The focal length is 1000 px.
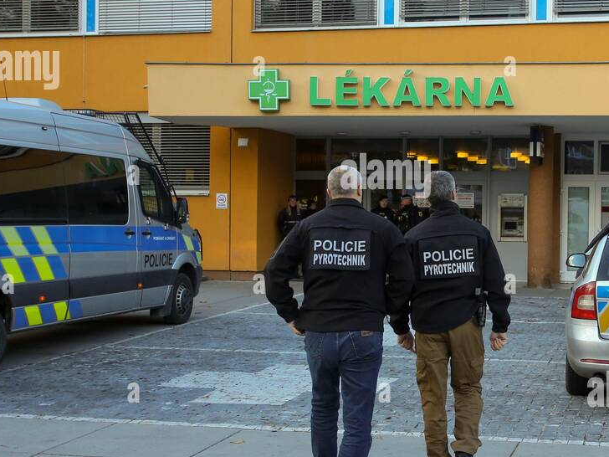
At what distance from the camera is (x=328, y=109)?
18185 mm

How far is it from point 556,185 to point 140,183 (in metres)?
10.3

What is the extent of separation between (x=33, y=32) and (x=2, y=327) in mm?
12978

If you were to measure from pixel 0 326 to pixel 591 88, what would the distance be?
429 inches

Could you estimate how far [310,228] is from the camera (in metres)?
5.39

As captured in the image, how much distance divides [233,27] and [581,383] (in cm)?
1369

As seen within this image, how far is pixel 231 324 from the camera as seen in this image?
14235 mm

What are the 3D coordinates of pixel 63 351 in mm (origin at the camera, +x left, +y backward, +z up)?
(2784, -11894, -1428)

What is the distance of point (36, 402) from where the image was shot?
9.00 meters

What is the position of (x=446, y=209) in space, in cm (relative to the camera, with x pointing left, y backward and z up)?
(-84, -589, 11)

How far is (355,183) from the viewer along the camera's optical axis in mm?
5418

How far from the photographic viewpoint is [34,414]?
27.7 feet

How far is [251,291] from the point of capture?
19.0 meters

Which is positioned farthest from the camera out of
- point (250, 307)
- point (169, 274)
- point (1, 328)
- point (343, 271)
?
point (250, 307)

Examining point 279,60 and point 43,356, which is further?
point 279,60

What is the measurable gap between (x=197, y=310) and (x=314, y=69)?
5.06 meters

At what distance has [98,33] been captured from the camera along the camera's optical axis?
21510mm

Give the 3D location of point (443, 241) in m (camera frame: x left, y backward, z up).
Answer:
(-0.81, -5.76, -0.08)

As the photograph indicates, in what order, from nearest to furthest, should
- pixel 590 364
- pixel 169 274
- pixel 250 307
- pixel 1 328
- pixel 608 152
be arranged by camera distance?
1. pixel 590 364
2. pixel 1 328
3. pixel 169 274
4. pixel 250 307
5. pixel 608 152

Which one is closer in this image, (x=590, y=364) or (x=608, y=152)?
(x=590, y=364)

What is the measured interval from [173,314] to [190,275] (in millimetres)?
745

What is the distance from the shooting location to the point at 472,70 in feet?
57.6

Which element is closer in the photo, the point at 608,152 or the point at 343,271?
the point at 343,271
